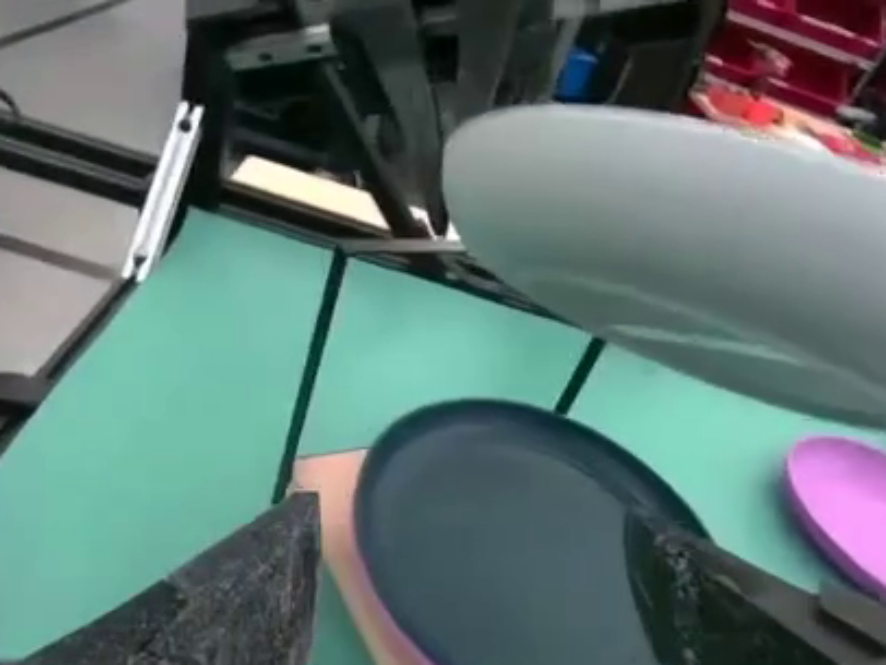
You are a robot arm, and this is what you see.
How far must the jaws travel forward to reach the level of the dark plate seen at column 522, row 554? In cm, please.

20.2 cm

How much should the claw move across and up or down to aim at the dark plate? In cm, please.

5.1 cm to the right, 14.0 cm down

